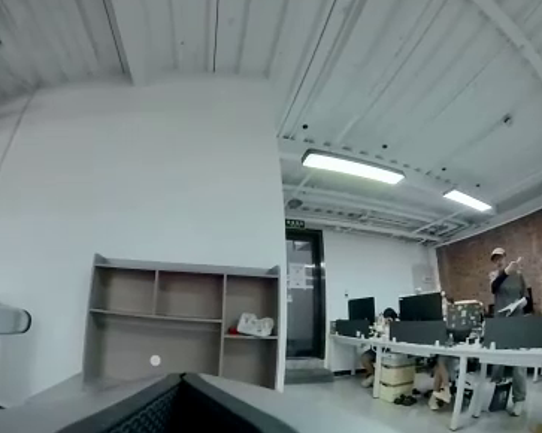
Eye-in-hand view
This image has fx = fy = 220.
What's the distance to the pack seen at <256, 324> from the camera position? Say it as you would aloud.
Ninety-three centimetres.

how far away is the surface at <309, 390> from the camera in this shot
Say it as you would aloud.
Two hundred eighty-eight centimetres.

How far does the camera sit from the surface at <369, 265>? Say it as you would aloud.
Four hundred sixty-three centimetres.

The surface at <262, 197>: more than 66 centimetres from the lens or not?
Yes.

Of the surface at <205, 241> and the surface at <303, 232>, which one is farther from the camera?
The surface at <303, 232>.

the depth at the surface at <333, 194>? Say it as you would aloud.
Three hundred forty-two centimetres.

